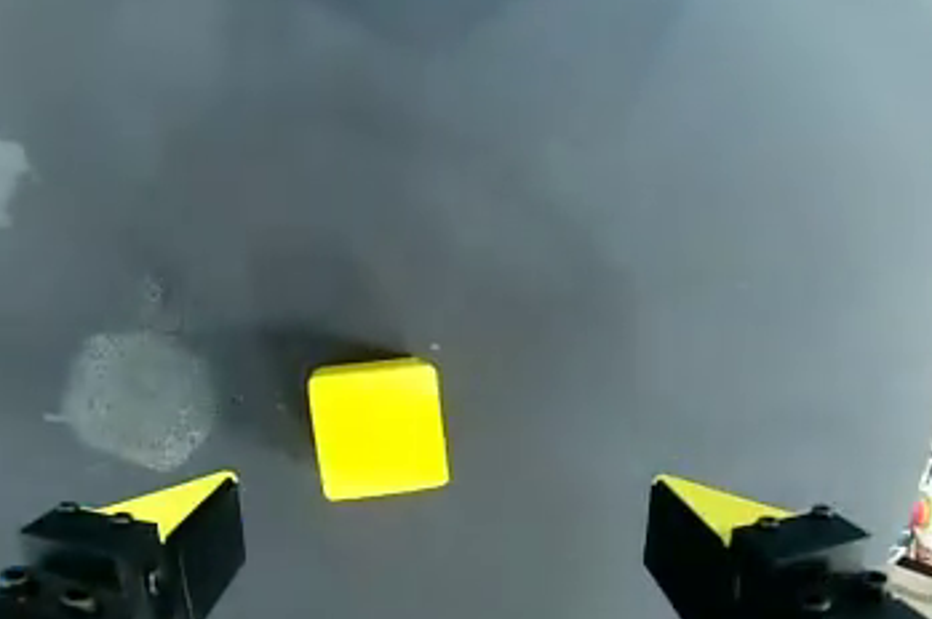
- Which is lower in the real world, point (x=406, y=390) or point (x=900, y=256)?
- Point (x=900, y=256).
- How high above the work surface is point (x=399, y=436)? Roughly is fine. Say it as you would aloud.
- Three centimetres.
